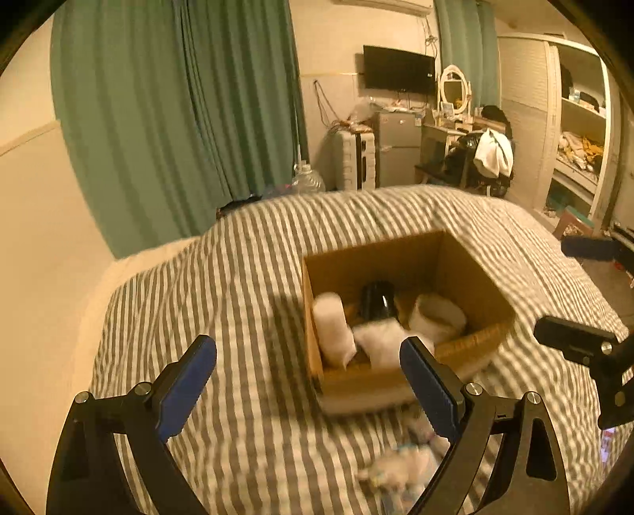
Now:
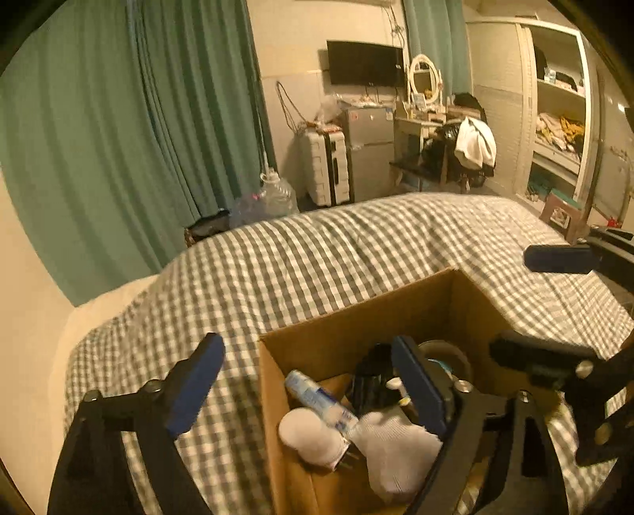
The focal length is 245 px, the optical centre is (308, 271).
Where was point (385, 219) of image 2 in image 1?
[399, 200]
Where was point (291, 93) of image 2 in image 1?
[328, 92]
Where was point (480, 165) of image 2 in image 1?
[496, 175]
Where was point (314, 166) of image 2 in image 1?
[344, 163]
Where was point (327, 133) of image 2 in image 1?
[359, 133]
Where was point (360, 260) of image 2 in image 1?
[376, 226]
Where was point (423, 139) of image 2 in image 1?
[448, 146]
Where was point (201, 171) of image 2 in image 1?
[237, 157]
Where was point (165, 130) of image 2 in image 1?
[206, 116]
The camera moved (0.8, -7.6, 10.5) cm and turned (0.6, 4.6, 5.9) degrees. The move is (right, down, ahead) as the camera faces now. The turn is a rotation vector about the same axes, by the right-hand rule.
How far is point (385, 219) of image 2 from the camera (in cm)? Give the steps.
Match in image 1: (399, 200)
Lens distortion: too large to triangulate
Depth: about 38.6 cm
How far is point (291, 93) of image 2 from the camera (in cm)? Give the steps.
Match in image 1: (328, 92)
Lens distortion: too large to triangulate
Depth: about 160.0 cm
